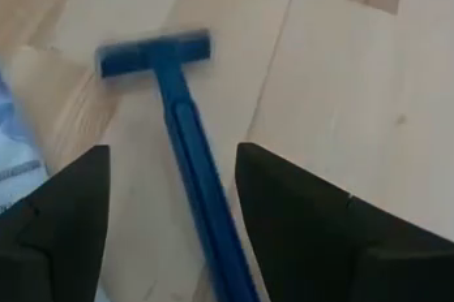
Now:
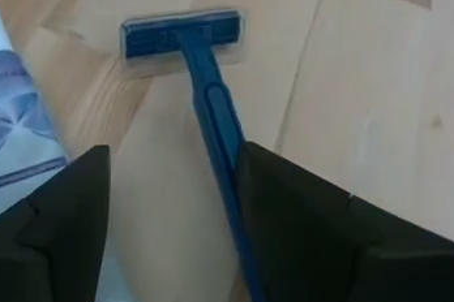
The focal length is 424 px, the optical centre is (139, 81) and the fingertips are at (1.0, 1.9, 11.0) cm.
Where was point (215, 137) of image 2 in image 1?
[182, 149]
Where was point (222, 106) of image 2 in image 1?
[189, 120]
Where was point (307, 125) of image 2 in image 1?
[272, 131]
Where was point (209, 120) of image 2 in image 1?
[176, 133]
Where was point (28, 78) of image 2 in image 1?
[5, 90]
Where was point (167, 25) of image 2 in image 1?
[140, 45]
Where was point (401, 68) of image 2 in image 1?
[367, 71]
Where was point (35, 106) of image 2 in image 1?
[12, 114]
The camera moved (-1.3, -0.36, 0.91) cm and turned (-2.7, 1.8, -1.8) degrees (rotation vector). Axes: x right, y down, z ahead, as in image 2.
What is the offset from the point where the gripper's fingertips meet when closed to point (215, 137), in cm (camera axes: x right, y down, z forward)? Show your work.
Same point in image 1: (182, 149)
Lens distortion: small
With the camera's turn undone = (182, 149) rotated by (2.7, -1.8, 1.8) degrees = (167, 130)
Disparity in x = 167 - 215 = -48 px
Pixels from centre = 167 - 139 = 28 px
Depth = (focal length × move right - pixels from centre × move ahead) / disparity = (424 × (-1.3) - 28 × 0.91) / (-48) = (-551.2 - 25.48) / (-48) = -576.68 / (-48) = 12.0 cm
Right of the camera = (x - centre x) × depth / focal length = (215 - 139) × 12.0 / 424 = 2.2 cm
Down from the camera = (y - centre y) × depth / focal length = (137 - 81) × 12.0 / 424 = 1.6 cm
Offset = (right, down, depth) - fingertips = (2.2, 1.6, 12.0) - (1.0, 1.9, 11.0) = (1.2, -0.3, 1.0) cm
Between the fingers? maybe
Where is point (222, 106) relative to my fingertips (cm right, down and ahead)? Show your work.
Same point in image 1: (189, 120)
Lens distortion: small
With the camera's turn undone = (189, 120) rotated by (2.7, -1.8, 1.8) degrees = (174, 101)
Disparity in x = 174 - 222 = -48 px
Pixels from centre = 174 - 139 = 35 px
Depth = (focal length × move right - pixels from centre × move ahead) / disparity = (424 × (-1.3) - 35 × 0.91) / (-48) = (-551.2 - 31.85) / (-48) = -583.05 / (-48) = 12.1 cm
Right of the camera = (x - centre x) × depth / focal length = (222 - 139) × 12.1 / 424 = 2.4 cm
Down from the camera = (y - centre y) × depth / focal length = (106 - 81) × 12.1 / 424 = 0.7 cm
Offset = (right, down, depth) - fingertips = (2.4, 0.7, 12.1) - (1.0, 1.9, 11.0) = (1.4, -1.2, 1.1) cm
Between the fingers? maybe
